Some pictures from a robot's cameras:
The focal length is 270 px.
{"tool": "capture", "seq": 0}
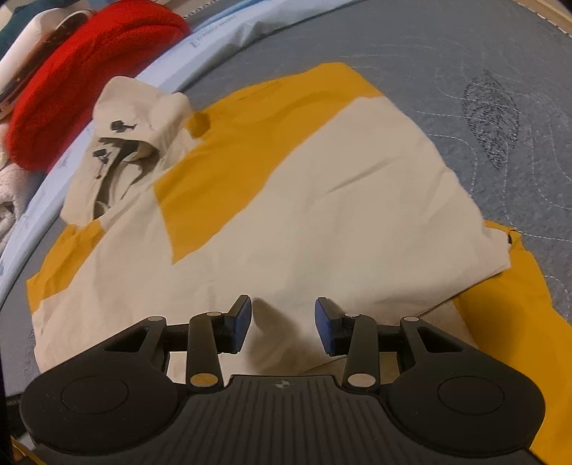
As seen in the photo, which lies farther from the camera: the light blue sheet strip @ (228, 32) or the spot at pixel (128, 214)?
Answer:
The light blue sheet strip @ (228, 32), by depth.
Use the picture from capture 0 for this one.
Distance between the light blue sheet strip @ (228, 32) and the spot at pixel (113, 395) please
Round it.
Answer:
Close to 58 cm.
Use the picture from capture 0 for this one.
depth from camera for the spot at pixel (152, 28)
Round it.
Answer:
Around 40 cm.
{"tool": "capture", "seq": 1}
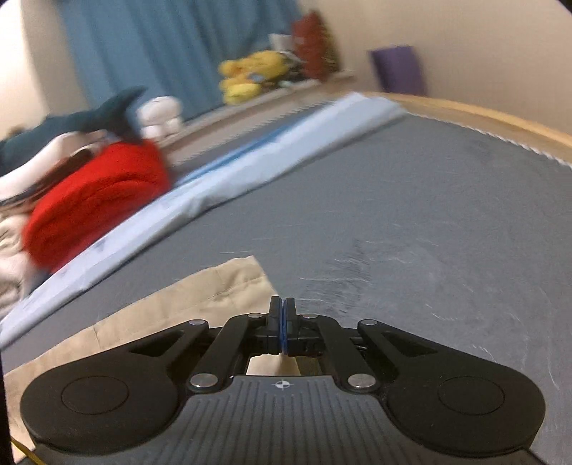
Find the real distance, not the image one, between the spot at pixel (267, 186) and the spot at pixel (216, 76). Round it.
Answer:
approx 147 cm
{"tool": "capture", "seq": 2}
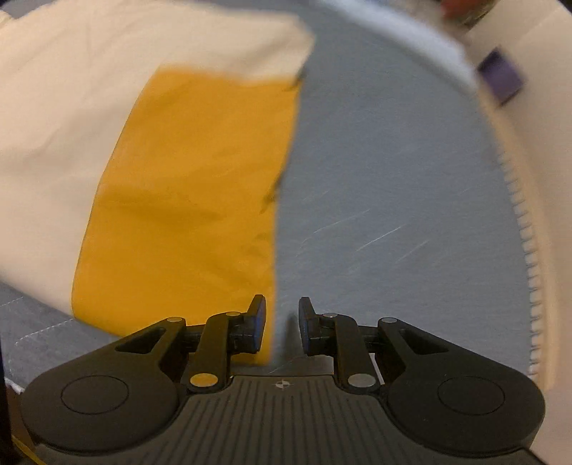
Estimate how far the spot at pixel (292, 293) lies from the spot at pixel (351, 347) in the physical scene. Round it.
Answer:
About 13 cm apart.
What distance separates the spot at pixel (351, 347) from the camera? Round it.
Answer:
Approximately 7 cm.
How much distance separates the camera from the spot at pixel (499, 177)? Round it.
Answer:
Looks like 44 cm.
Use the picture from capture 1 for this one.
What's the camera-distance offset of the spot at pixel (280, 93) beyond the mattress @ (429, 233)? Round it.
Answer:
Looks like 84 cm.
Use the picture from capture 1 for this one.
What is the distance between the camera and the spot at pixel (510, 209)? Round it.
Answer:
Roughly 28 cm from the viewpoint.
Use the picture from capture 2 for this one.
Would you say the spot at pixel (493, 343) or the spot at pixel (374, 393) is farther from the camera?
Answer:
The spot at pixel (493, 343) is further.
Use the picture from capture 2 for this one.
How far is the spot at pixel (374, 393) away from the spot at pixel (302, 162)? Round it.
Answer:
23 cm or so.
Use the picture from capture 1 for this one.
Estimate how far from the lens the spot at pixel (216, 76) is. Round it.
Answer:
Depth: 158 cm.
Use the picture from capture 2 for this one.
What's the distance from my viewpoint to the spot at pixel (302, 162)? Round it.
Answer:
The spot at pixel (302, 162) sits about 25 cm away.
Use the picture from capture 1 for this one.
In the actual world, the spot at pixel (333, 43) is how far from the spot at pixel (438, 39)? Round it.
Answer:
Around 53 cm, point to point.
